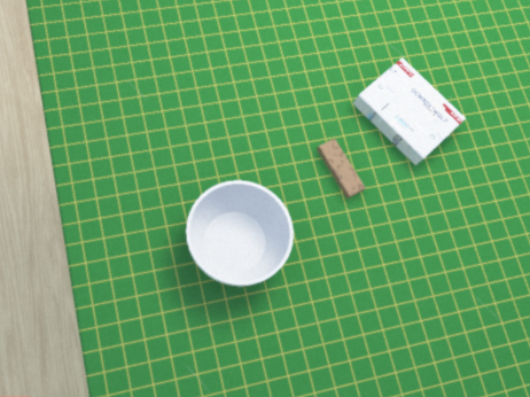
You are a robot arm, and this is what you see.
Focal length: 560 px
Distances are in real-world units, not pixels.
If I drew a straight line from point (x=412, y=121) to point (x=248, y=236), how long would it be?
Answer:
17.6 centimetres.
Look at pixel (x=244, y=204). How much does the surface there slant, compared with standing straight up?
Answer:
39 degrees.
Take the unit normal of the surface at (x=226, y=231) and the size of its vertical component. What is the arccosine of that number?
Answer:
0 degrees.
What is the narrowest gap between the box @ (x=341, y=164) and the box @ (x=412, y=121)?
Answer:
4.1 centimetres.
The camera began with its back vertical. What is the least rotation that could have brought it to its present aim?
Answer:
69 degrees.
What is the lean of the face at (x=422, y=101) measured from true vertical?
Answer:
90 degrees.
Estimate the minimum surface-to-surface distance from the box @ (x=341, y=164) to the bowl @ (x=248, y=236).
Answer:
6.6 centimetres.
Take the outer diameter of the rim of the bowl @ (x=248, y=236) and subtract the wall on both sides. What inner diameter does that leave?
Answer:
7.6 centimetres.
